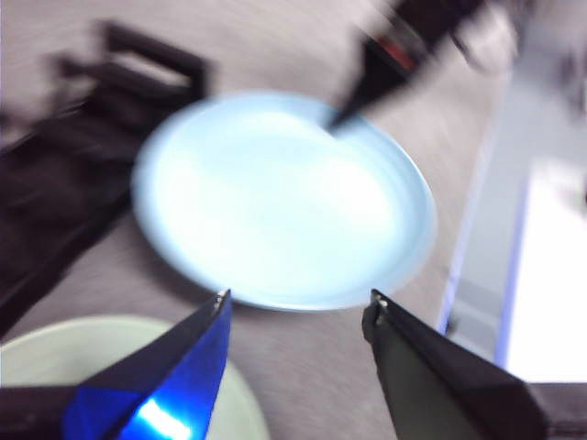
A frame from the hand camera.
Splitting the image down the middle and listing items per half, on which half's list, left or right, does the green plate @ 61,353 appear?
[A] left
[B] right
A
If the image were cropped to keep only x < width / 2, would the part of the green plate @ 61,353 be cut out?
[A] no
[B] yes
A
